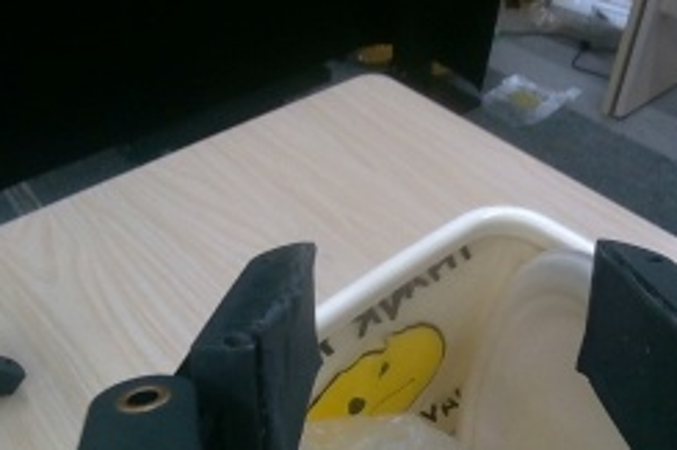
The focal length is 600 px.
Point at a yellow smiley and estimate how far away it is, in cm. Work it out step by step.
Location: (382, 382)
Edges: (343, 415), (441, 339)
Size in pixels = √((441 − 343)² + (415 − 339)²) = 124 px
Actual size ≈ 5.4 cm
Depth = focal length × actual size ÷ size in pixels = 600 × 5.4 ÷ 124 = 26.1 cm
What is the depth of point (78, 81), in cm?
94.9
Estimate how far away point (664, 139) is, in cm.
161.0
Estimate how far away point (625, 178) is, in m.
1.487
